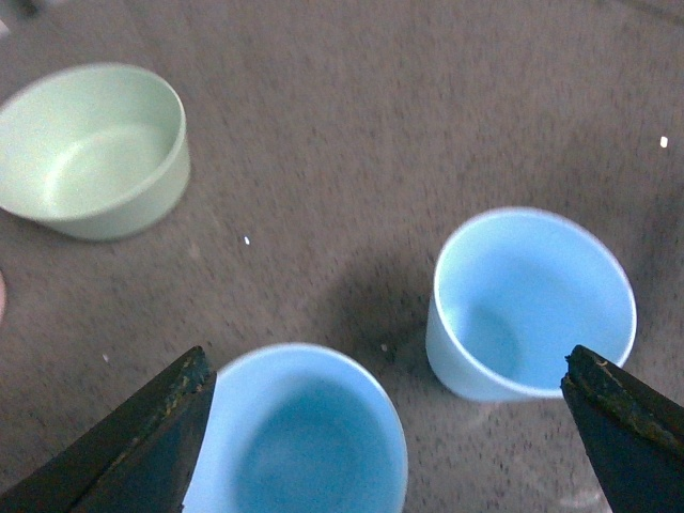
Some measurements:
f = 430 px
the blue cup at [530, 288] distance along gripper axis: 10.3 cm
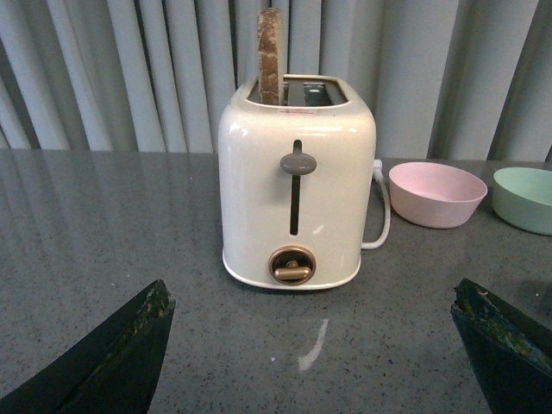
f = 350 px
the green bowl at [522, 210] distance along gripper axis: 27.9 cm
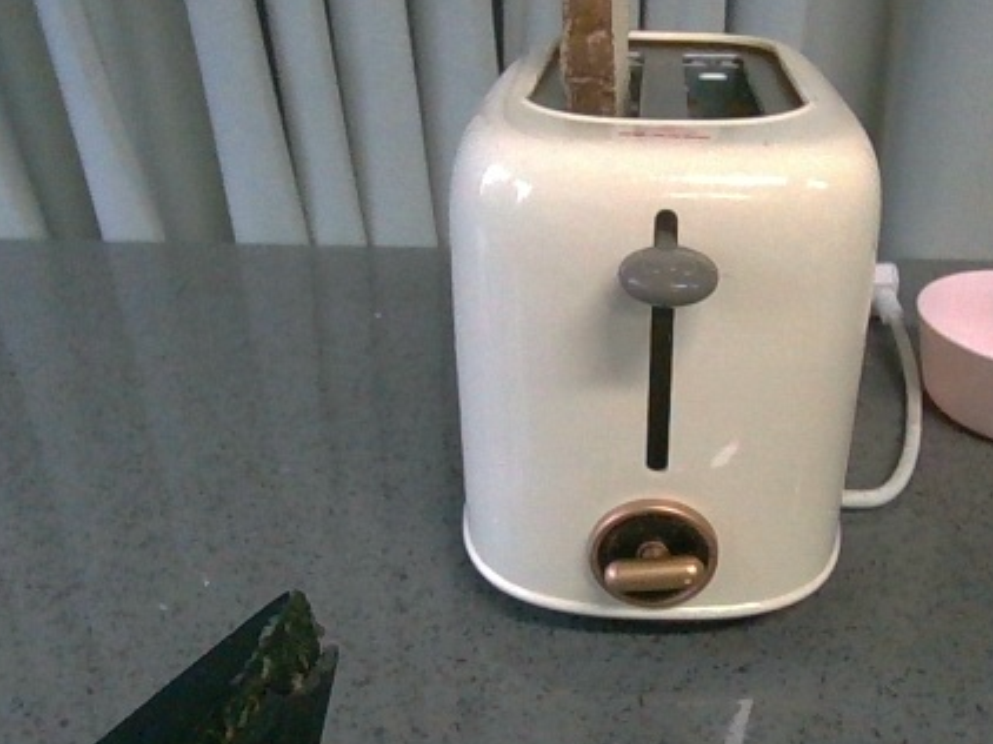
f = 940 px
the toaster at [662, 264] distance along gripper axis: 13.5 cm
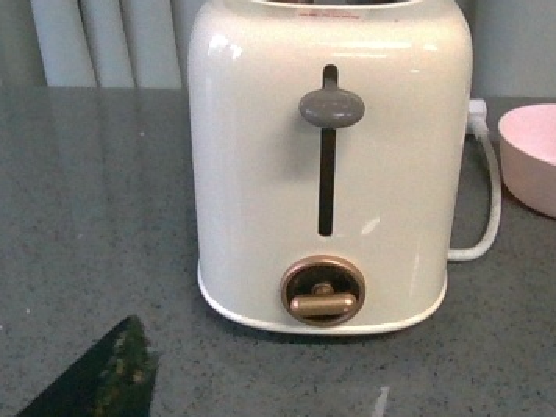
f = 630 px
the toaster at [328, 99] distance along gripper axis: 13.7 cm
